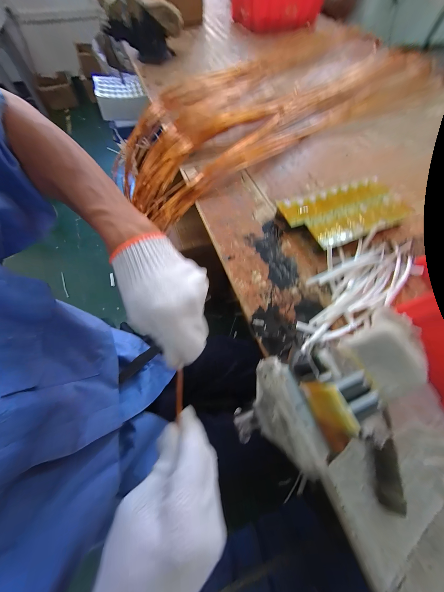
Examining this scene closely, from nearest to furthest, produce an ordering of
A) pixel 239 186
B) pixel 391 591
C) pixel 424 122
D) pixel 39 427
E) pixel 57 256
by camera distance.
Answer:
pixel 39 427
pixel 391 591
pixel 239 186
pixel 424 122
pixel 57 256

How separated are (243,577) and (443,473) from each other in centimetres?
80.1

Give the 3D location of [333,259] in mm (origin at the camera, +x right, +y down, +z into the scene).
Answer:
(244, -79, 415)

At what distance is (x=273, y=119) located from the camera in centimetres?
59.7

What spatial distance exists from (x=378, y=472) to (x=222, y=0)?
231.2cm

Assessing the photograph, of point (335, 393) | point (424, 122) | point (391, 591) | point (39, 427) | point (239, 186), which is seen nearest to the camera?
point (335, 393)

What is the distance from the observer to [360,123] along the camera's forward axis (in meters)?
0.667

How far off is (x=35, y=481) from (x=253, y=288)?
38.6 centimetres

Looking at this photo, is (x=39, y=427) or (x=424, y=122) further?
(x=424, y=122)

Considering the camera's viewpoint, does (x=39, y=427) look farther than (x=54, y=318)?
No

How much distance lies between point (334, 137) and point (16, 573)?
1.046 metres

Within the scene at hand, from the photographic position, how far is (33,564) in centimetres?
17.8

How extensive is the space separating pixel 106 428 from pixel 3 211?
29.7cm

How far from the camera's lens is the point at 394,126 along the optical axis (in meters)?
0.692

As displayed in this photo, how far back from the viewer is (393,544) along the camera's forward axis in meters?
0.242

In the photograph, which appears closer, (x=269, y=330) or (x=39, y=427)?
(x=39, y=427)

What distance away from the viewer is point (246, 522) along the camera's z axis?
835 mm

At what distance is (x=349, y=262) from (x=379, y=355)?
23.7cm

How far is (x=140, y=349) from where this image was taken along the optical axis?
43.3 centimetres

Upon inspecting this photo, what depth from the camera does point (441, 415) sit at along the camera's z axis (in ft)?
0.985

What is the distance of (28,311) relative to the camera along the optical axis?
0.221 meters

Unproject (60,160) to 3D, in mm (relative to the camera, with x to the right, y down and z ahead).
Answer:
(-174, -146, 204)

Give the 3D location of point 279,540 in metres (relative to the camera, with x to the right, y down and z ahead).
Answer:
(0.223, 0.944, 0.731)
